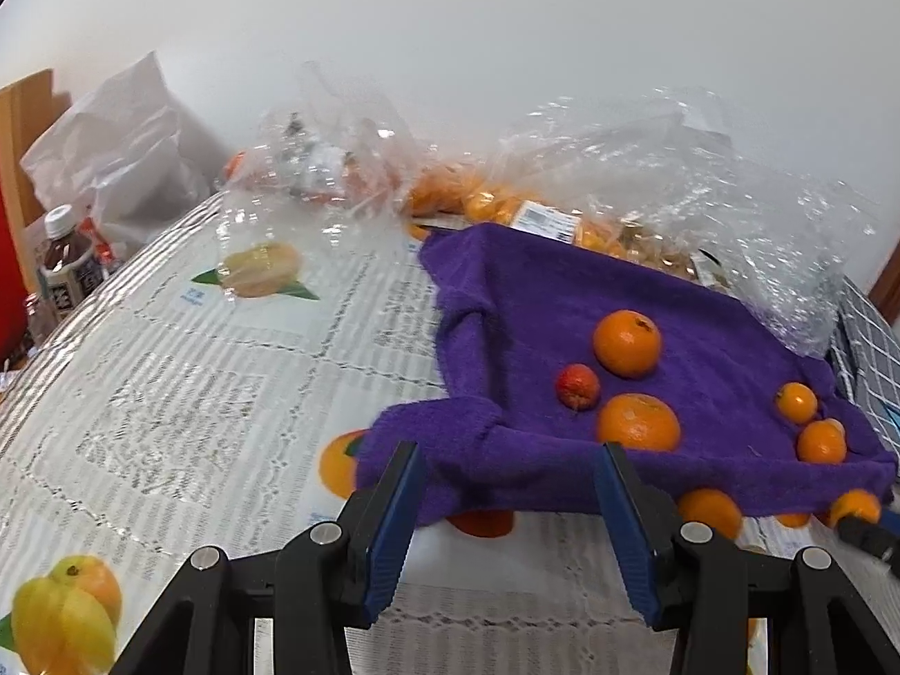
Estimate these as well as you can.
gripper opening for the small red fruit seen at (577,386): 2 centimeters
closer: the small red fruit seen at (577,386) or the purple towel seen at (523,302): the small red fruit
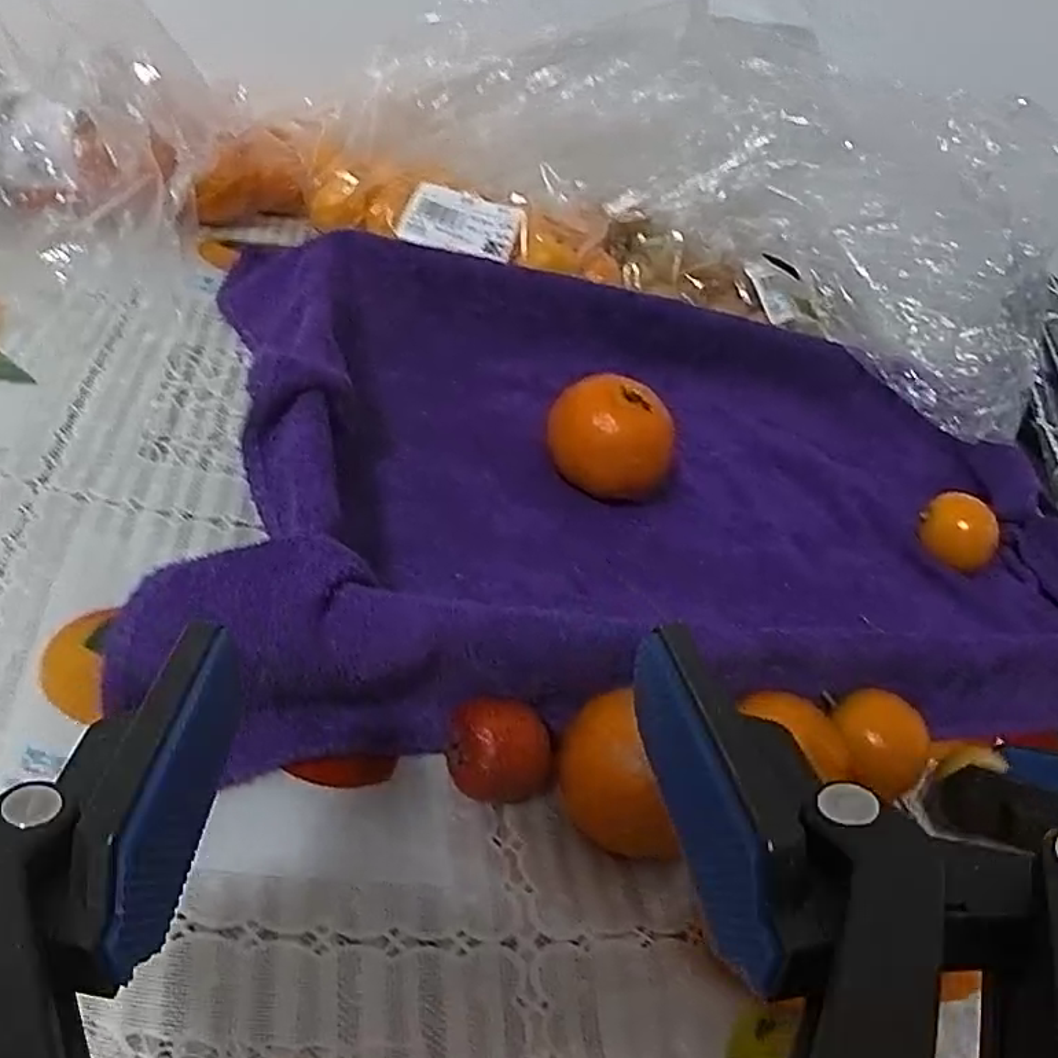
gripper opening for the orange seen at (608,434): 4 centimeters
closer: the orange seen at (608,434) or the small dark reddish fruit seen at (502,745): the small dark reddish fruit
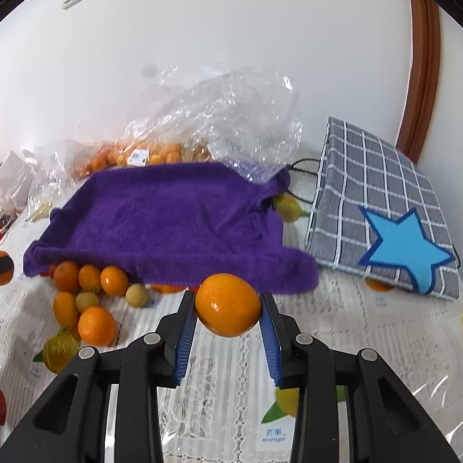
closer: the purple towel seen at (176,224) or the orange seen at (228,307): the orange
